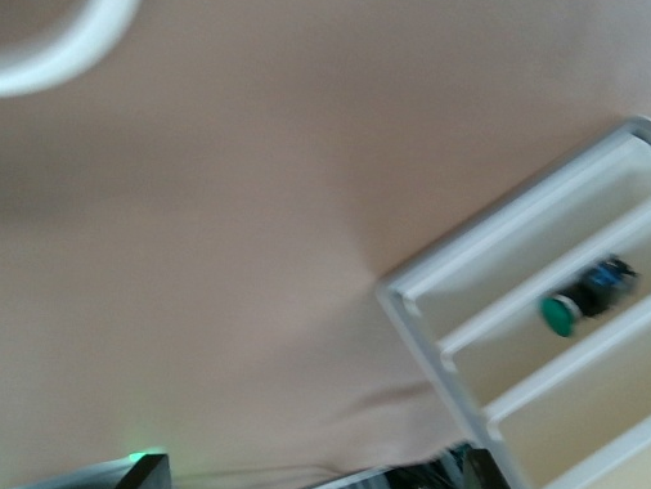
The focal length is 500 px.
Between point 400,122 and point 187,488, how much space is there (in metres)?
0.487

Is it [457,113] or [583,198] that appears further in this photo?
[583,198]

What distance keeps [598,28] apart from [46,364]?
1.562 feet

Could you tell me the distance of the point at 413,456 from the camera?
2.600 feet

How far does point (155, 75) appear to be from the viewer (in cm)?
27.4

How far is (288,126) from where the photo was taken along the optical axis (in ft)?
1.059

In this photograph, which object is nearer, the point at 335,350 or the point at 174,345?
the point at 174,345

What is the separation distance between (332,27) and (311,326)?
26.5cm

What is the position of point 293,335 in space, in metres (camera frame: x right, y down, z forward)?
(-0.029, 0.085, 0.464)

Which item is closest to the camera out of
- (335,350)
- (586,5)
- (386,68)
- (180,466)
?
(386,68)

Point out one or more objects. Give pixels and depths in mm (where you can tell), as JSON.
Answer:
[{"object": "white C-shaped ring", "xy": [26, 50]}, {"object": "green-capped button", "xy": [562, 314], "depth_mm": 395}]

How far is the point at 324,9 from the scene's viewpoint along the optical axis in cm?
28.4

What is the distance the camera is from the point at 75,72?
26.0cm

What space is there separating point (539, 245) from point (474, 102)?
0.155 m

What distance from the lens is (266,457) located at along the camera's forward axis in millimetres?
603

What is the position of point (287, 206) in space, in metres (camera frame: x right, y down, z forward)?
(-0.027, -0.027, 0.363)

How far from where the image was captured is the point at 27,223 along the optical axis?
11.88 inches

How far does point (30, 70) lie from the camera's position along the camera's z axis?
24.1cm
